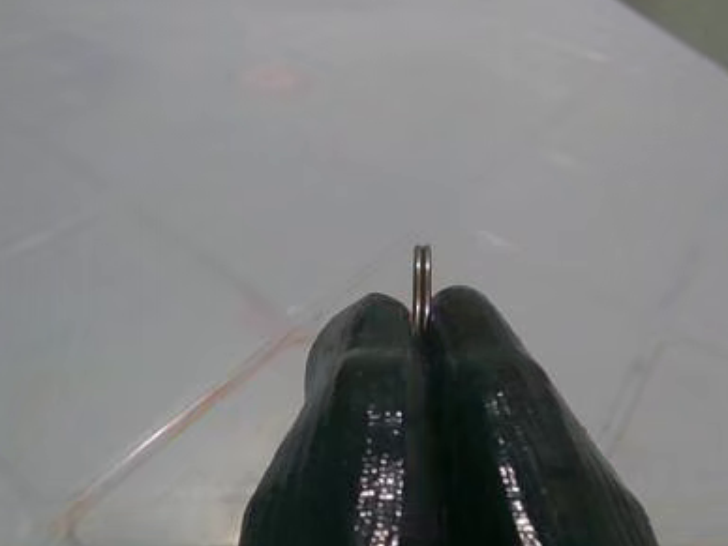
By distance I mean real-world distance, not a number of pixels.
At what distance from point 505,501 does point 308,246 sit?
0.851 ft

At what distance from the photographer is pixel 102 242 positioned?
11.88 inches

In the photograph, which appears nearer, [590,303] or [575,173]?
[590,303]

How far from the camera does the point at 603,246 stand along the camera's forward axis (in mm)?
346

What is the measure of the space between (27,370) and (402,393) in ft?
0.639

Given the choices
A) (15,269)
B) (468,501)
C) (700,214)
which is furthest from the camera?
(700,214)

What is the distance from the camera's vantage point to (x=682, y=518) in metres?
0.213

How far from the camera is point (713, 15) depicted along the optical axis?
3.087ft

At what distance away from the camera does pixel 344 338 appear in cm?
8.8

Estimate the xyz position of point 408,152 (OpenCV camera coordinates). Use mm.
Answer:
(24, -65, 414)

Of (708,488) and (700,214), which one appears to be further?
(700,214)

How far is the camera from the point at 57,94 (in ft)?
1.413

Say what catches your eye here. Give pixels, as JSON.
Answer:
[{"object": "thin metal key ring", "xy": [421, 278]}]

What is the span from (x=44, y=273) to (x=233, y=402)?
0.324ft

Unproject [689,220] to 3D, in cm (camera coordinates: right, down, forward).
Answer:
(16.1, -2.6, 38.0)

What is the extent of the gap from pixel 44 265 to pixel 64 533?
12.6 cm

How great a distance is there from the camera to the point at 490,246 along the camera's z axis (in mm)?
335

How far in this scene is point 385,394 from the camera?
0.070 m
